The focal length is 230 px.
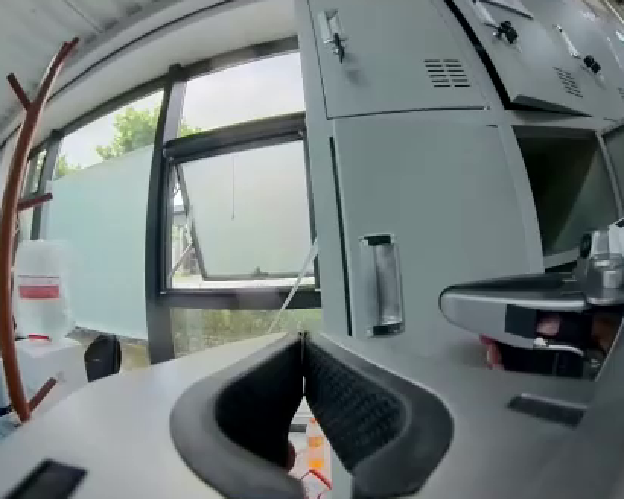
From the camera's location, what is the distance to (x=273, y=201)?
1.215 m

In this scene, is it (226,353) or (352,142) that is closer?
(226,353)

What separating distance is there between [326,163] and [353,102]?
10.8 centimetres

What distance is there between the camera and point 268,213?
1.230 meters

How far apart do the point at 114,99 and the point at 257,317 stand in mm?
2155

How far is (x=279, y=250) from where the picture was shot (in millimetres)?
1252

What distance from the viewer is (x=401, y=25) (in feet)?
0.964

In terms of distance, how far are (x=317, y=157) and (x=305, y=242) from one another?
918mm

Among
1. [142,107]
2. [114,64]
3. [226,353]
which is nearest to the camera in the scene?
[226,353]

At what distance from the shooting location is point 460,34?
0.278 meters

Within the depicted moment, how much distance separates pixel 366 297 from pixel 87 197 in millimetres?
2204

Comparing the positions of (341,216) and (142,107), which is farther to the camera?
(142,107)

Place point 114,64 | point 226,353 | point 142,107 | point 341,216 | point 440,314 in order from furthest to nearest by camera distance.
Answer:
1. point 142,107
2. point 114,64
3. point 341,216
4. point 440,314
5. point 226,353

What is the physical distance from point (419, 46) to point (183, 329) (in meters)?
1.611

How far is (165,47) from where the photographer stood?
1009 mm

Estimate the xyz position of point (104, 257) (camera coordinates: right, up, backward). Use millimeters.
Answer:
(-1460, -101, -1294)

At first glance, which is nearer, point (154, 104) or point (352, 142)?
point (352, 142)

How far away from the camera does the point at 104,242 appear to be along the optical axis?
1300mm

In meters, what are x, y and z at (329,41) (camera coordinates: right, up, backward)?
(0.035, 0.363, -0.311)

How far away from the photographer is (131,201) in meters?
1.268

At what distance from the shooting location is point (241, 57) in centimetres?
117.8

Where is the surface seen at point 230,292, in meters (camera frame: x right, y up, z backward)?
(-0.392, -0.216, -1.083)

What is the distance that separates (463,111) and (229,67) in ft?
5.246
